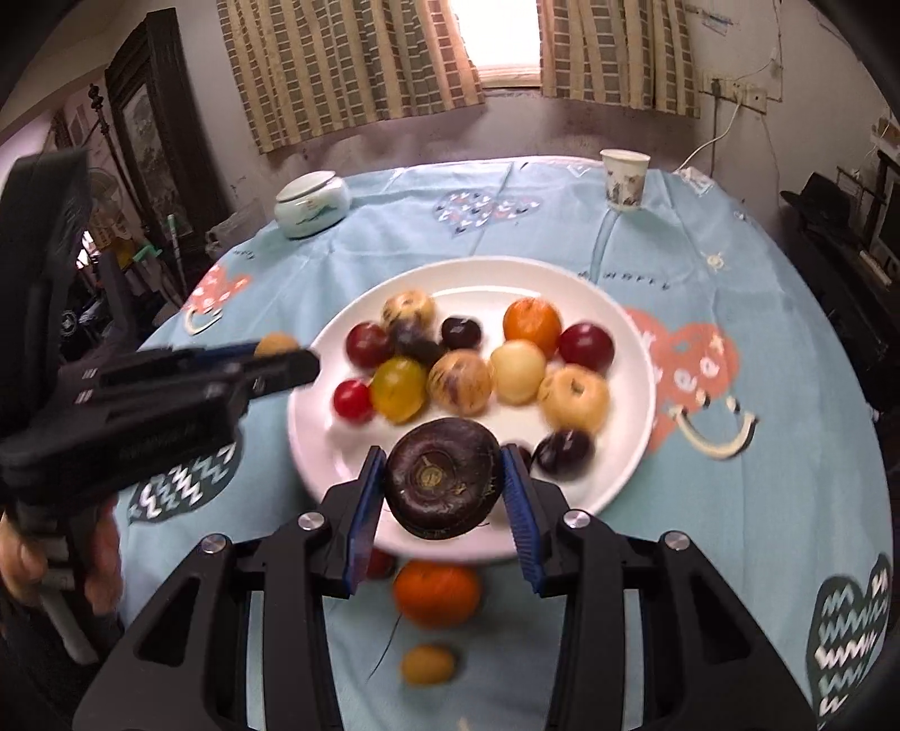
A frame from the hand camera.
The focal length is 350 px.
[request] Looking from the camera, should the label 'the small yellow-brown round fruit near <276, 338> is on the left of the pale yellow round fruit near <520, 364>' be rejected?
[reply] no
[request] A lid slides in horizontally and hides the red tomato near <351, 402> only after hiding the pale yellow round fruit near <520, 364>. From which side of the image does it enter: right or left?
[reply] right
